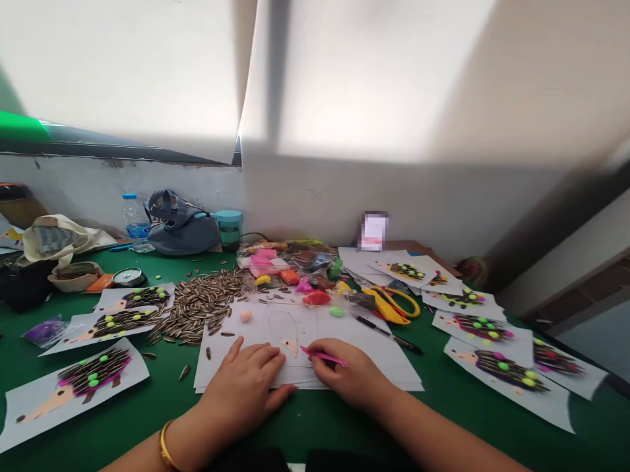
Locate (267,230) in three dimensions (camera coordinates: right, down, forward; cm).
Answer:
(-16.5, -2.3, 70.0)

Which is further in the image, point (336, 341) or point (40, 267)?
point (40, 267)

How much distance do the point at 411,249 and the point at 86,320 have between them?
0.891 m

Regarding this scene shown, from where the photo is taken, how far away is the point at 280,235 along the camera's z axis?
2.345ft

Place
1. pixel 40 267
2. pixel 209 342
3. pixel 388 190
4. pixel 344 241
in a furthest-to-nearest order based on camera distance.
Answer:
pixel 344 241, pixel 388 190, pixel 40 267, pixel 209 342

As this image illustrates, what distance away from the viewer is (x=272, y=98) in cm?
46.8

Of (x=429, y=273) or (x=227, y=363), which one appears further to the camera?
(x=429, y=273)

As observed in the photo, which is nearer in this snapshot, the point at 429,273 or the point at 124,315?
the point at 124,315

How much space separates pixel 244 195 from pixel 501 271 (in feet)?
3.292

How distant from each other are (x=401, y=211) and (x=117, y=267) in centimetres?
88.9

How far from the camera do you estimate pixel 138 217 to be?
537mm

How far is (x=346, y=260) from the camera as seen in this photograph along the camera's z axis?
661 millimetres

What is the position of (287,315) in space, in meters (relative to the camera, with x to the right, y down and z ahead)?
(-0.060, 0.222, 0.430)

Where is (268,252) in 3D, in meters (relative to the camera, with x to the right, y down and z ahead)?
(-0.144, 0.070, 0.627)

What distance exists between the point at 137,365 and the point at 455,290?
0.689 metres

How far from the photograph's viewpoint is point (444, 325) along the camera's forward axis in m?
0.486

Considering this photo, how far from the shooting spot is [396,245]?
30.67 inches

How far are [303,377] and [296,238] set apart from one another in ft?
1.629

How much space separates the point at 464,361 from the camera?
0.410m

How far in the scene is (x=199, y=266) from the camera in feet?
1.779

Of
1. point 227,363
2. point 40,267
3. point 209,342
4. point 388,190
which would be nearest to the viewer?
point 227,363

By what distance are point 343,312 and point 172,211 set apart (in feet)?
1.871

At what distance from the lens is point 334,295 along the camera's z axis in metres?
0.488
